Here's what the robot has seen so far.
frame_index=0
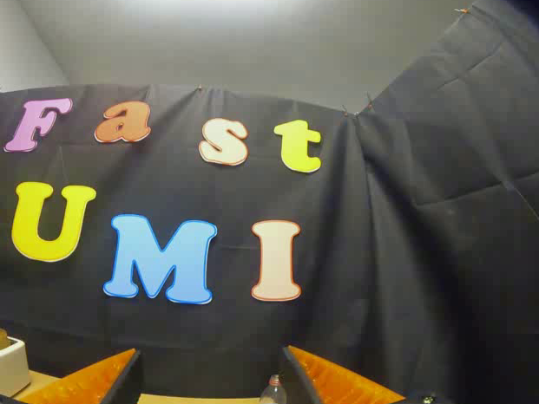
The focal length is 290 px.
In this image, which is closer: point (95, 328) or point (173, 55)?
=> Point (95, 328).
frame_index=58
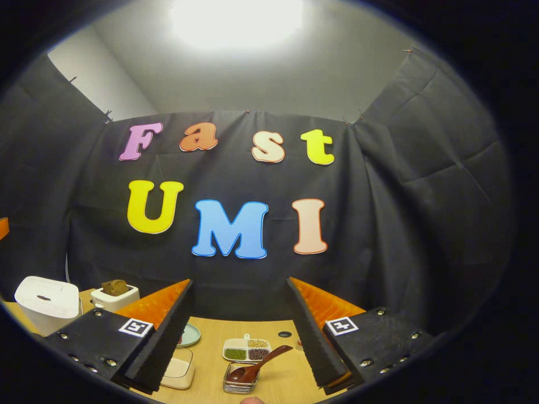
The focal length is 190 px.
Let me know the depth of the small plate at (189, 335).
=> 434mm.
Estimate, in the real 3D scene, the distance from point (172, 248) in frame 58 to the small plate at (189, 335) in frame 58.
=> 485mm.
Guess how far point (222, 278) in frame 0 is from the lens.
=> 847mm.
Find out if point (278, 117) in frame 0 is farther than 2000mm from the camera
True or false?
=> False.
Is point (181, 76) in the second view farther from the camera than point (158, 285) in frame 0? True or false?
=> True.
